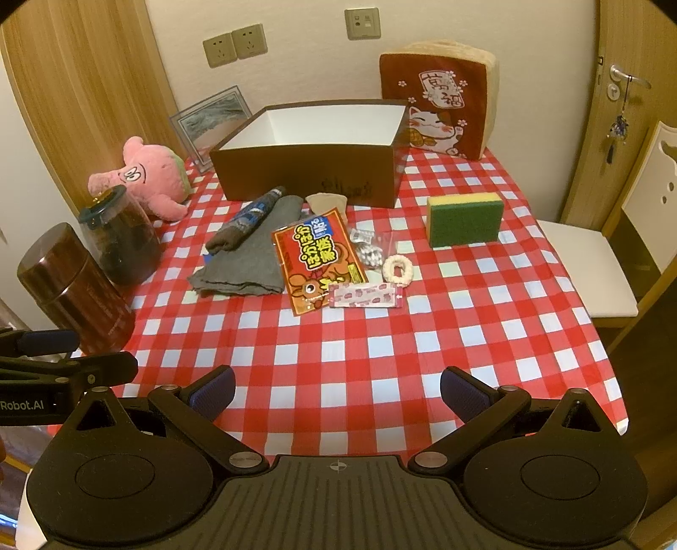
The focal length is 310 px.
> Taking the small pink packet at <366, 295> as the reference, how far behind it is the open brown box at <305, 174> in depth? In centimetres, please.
12.5 centimeters.
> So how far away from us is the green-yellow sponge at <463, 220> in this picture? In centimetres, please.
41.7 centimeters.
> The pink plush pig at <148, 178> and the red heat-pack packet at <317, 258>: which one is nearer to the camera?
The red heat-pack packet.
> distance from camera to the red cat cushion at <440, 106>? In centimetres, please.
54.3 centimeters.
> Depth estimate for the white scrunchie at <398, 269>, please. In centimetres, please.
43.1 centimeters.
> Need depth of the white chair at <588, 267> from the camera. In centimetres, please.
77.8 centimeters.
